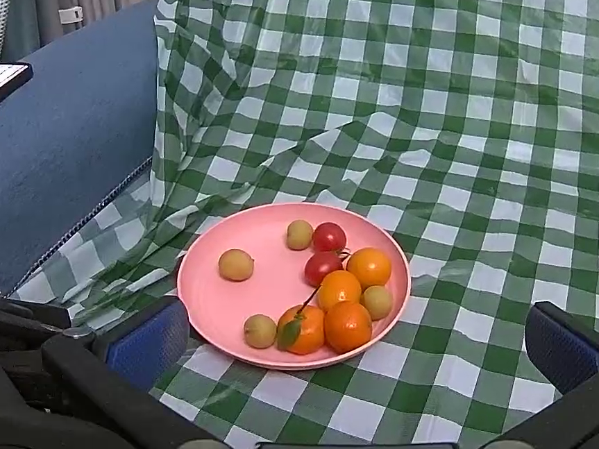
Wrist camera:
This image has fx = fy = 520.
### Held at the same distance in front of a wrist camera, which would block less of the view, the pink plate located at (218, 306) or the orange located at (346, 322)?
The orange

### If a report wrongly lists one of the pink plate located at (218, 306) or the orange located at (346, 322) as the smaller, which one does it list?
The pink plate

